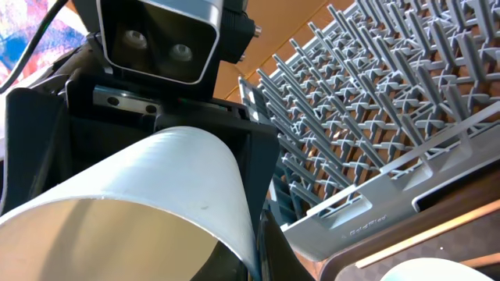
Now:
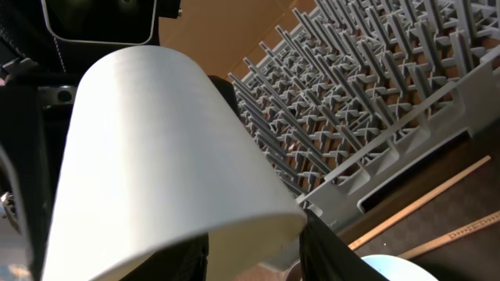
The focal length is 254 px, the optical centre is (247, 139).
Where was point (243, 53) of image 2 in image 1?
[288, 34]
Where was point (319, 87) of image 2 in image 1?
[373, 72]
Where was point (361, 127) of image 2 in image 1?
[421, 119]
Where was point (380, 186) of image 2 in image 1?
[441, 185]
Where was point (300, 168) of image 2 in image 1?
[345, 157]
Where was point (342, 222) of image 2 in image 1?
[392, 218]
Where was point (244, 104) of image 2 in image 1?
[289, 87]
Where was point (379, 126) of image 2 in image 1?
[443, 118]
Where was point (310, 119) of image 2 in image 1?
[360, 106]
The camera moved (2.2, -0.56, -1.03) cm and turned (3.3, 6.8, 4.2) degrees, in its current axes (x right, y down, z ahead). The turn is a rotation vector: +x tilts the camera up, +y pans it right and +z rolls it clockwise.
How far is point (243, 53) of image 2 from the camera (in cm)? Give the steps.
Match in image 1: (288, 34)
Lens distortion: small
Corrected for the turn = (288, 34) rotated by (-3.3, -6.8, -4.2) degrees = (250, 50)
Shift in x = 250 - 243 = 7 px, too small to triangulate
Estimated depth ≈ 78.1 cm
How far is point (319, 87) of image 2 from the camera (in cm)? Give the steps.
Match in image 1: (373, 72)
Lens distortion: small
Corrected for the turn = (373, 72) rotated by (-3.3, -6.8, -4.2) degrees = (332, 83)
Shift in x = 332 - 319 = 13 px
Pixels from centre = 332 - 247 = 85 px
Depth = (focal length × move right - pixels from centre × move ahead) / shift = (254 × 2.2 - 85 × (-1.03)) / 13 = (558.8 - (-87.55)) / 13 = 646.35 / 13 = 49.7 cm
